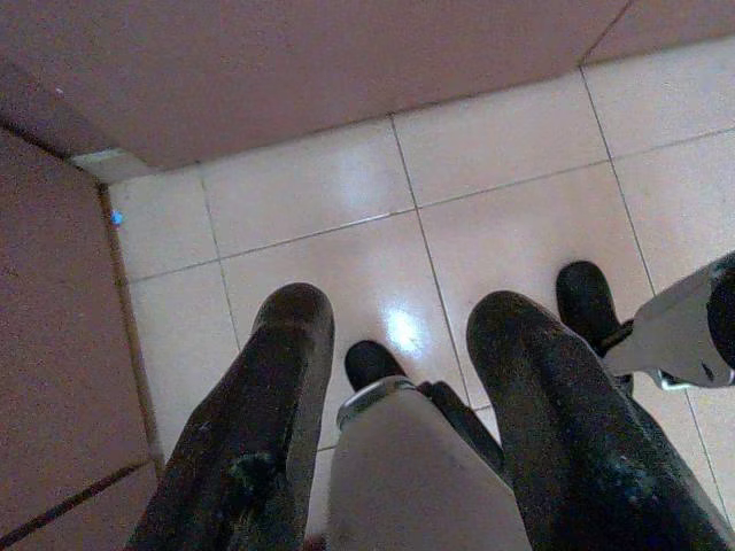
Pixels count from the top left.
As seen in the photo, which lies farther from the camera: point <402, 79> or point <47, 72>?
A. point <47, 72>
B. point <402, 79>
-> B. point <402, 79>
From this vantage point, how far off is the glossy beige floor tiles at pixel <346, 246>?
A. 527.2 cm
B. 132.2 cm
C. 66.2 cm
D. 264.0 cm
-> C. 66.2 cm
Of point <596, 425> and point <705, 463>, which sits deeper in the scene?
A. point <596, 425>
B. point <705, 463>
-> B. point <705, 463>
Please verify whether the lens is less than 150 cm from point <116, 270>.
A. No
B. Yes
-> B. Yes
Of point <283, 414> and point <557, 173>, which has the smaller depth?
A. point <557, 173>
B. point <283, 414>
-> B. point <283, 414>
Between point <47, 72> and point <557, 173>, what's the distance?
A. 61.1 cm
B. 31.2 cm
C. 16.0 cm
D. 8.2 cm
-> A. 61.1 cm
